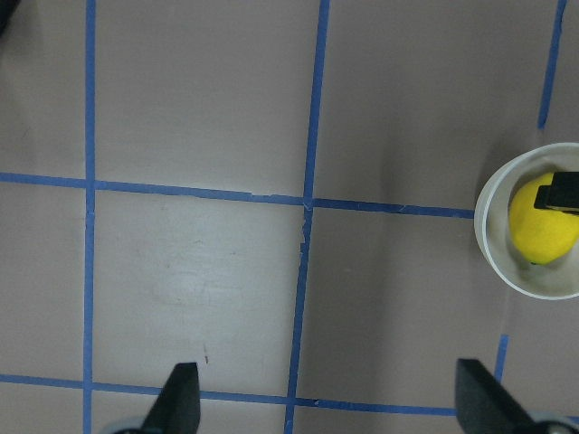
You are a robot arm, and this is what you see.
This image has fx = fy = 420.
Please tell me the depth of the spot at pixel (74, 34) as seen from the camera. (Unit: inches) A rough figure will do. approximately 17 inches
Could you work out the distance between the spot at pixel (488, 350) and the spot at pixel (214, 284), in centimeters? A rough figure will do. approximately 32 centimeters
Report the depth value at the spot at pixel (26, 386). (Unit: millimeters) approximately 490 millimeters
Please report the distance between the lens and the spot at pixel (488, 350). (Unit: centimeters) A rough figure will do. approximately 49 centimeters
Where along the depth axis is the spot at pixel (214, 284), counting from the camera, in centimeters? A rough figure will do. approximately 47 centimeters
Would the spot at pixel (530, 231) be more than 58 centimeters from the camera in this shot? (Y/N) N
